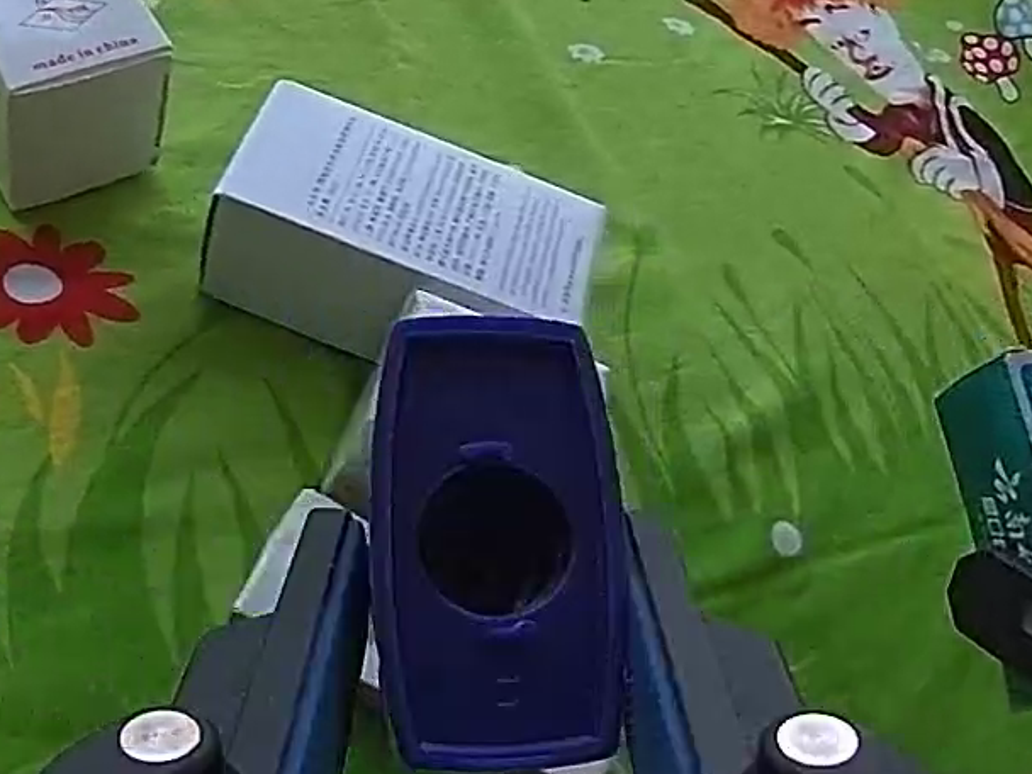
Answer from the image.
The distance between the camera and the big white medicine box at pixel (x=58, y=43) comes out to 21.3 cm.
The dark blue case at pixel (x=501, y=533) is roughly 2.6 cm across.
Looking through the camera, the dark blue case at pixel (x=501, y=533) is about 11.1 cm away.
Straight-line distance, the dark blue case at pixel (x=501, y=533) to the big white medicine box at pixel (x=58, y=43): 15.9 cm.
